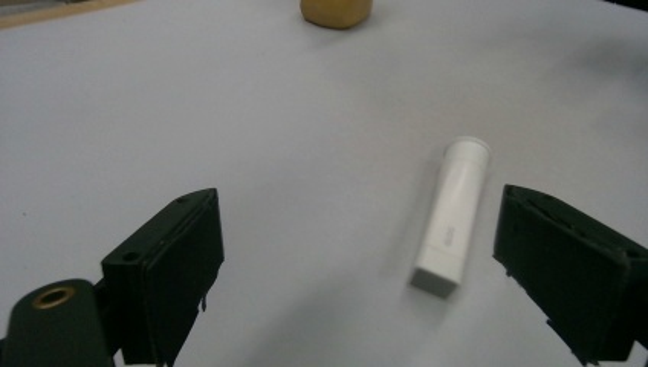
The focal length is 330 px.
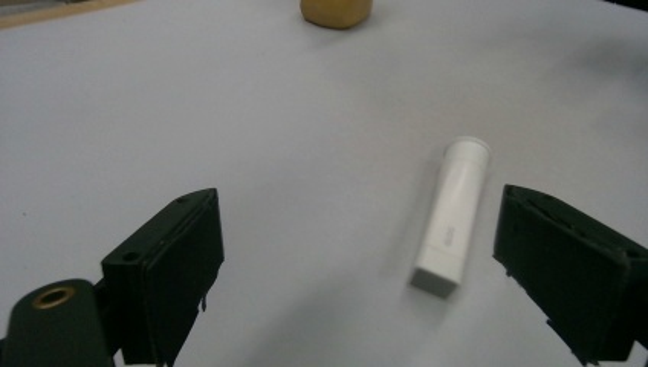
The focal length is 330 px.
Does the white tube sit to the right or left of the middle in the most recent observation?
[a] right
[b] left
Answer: [a]
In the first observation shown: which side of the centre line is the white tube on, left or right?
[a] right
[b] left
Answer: [a]
